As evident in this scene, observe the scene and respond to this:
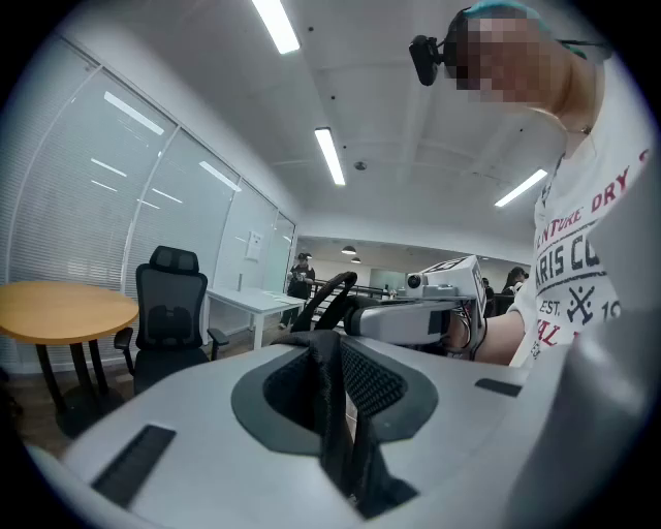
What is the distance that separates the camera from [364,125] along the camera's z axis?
1977mm

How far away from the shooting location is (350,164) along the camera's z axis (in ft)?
9.85

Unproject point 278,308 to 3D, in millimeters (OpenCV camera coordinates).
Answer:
(-544, 473, 1524)

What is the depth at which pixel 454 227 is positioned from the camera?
2922 millimetres

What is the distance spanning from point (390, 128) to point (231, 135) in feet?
7.66

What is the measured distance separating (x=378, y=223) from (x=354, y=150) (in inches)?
62.93

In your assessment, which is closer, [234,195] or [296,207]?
[234,195]

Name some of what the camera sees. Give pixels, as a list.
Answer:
- black mesh strap (333, 408)
- chair (166, 321)

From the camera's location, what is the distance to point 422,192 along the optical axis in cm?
312.9

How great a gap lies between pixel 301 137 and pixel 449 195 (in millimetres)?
3414

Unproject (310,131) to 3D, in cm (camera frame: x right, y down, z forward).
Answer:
(-33.0, -208.4, 203.9)

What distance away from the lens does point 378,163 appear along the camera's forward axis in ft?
9.05

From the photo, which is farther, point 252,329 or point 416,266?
point 416,266

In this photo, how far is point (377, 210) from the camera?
11.006ft

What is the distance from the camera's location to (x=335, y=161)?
201.5 centimetres

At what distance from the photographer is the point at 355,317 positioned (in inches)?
4.50

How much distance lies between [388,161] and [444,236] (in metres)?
1.98

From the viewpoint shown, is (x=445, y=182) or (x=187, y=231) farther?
(x=445, y=182)
